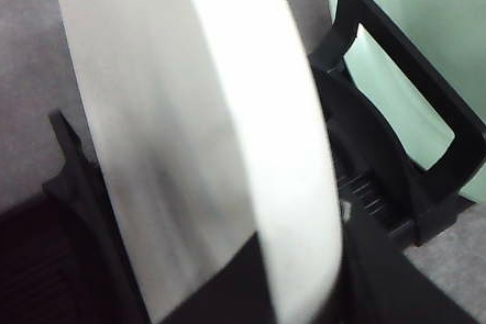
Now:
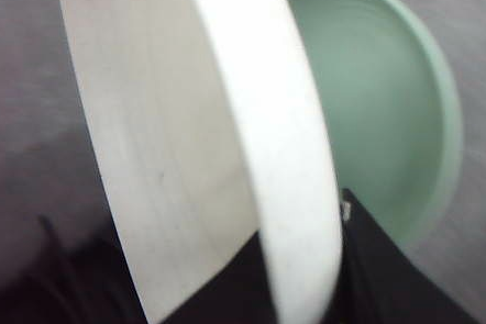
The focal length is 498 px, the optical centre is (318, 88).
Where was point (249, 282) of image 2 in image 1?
on the gripper
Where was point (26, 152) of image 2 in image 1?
[61, 29]
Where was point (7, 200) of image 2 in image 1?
[37, 89]
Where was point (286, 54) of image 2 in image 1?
moved
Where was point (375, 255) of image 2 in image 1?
on the gripper
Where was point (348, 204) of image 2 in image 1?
on the gripper
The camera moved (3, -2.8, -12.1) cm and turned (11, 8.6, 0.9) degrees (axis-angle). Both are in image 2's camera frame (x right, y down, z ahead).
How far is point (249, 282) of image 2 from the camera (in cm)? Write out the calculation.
In image 1: it moves with the camera, so can't triangulate
Estimated depth ≈ 7.2 cm
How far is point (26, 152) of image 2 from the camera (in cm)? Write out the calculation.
In image 1: (61, 29)
Lens distortion: small
With the camera's turn undone = (61, 29) rotated by (-11, -8.6, -0.9) degrees = (-42, 129)
Disparity in x = -42 - 26 = -68 px
Pixels from centre = -42 - 318 = -360 px
Depth = (focal length × move right - pixels from centre × move ahead) / disparity = (498 × 3 - (-360) × (-12.1)) / (-68) = (1494 - 4356) / (-68) = -2862 / (-68) = 42.1 cm
